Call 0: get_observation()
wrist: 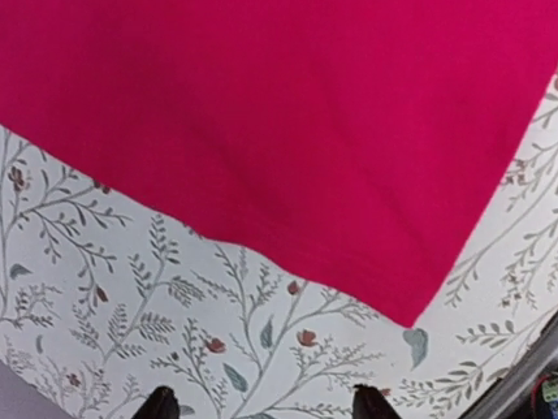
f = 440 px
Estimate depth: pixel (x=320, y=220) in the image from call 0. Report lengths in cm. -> 20.8 centimeters
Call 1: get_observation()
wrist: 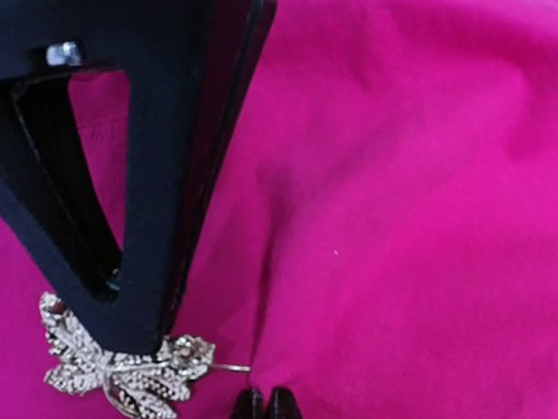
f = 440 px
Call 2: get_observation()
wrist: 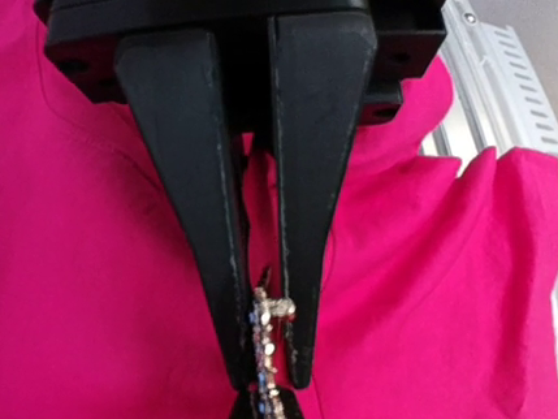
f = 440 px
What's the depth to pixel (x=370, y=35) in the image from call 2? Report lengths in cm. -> 7.9 centimeters
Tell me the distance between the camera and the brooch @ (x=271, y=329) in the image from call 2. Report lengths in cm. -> 8.7 centimeters
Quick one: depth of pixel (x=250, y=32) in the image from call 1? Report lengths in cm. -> 6.8 centimeters
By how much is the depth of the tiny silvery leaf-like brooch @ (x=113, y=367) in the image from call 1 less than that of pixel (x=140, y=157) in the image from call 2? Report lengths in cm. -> 8.2 centimeters
